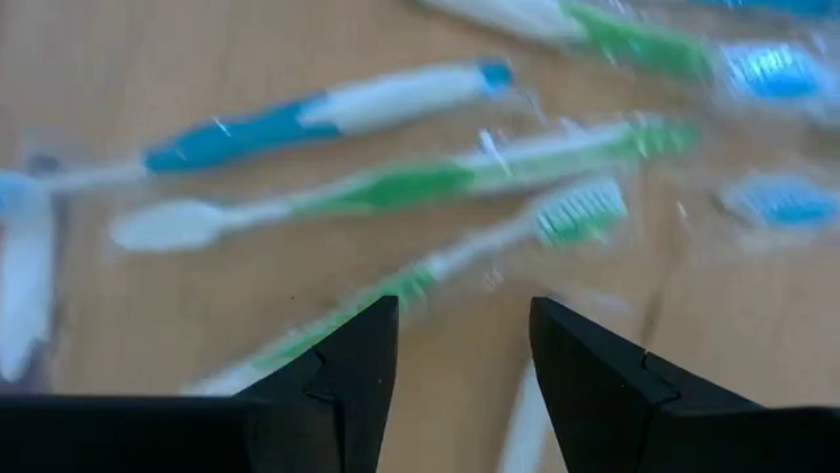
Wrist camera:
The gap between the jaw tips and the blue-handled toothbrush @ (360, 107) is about seven centimetres.
